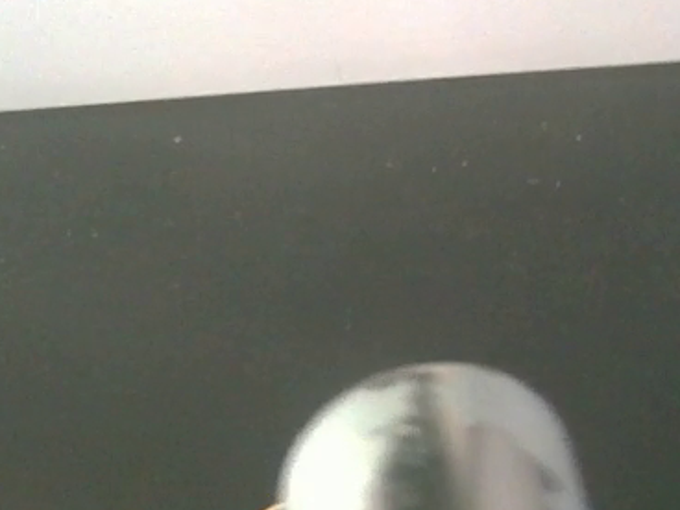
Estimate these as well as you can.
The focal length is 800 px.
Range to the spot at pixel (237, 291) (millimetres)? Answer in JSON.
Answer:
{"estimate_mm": 459}
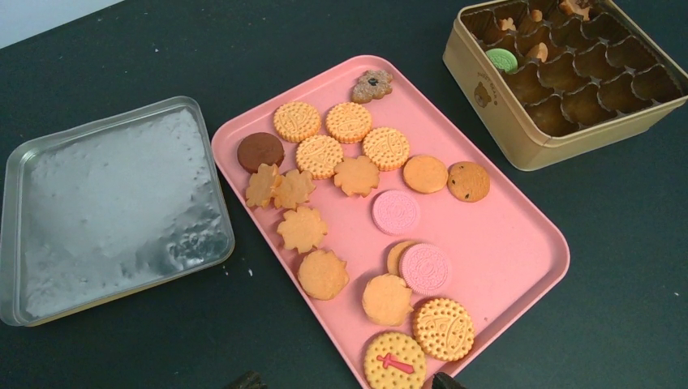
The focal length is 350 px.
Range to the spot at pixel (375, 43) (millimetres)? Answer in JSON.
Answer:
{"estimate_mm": 427}
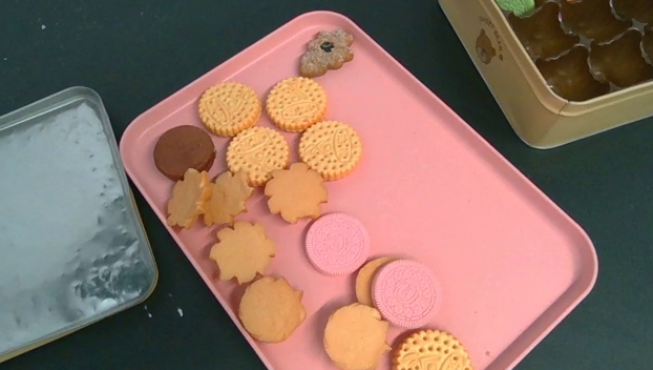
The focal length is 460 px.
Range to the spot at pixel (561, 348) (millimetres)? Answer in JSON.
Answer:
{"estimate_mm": 286}
